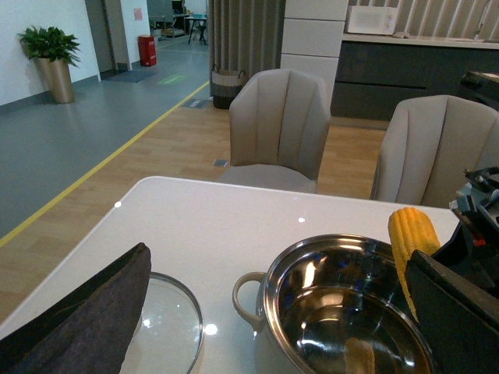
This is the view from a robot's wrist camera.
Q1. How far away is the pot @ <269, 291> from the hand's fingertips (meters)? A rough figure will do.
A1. about 0.28 m

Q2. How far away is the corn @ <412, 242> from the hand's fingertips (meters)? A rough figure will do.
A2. about 0.23 m

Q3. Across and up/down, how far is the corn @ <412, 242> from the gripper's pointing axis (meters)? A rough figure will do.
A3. right: 0.14 m and down: 0.11 m

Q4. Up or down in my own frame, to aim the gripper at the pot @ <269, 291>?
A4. down

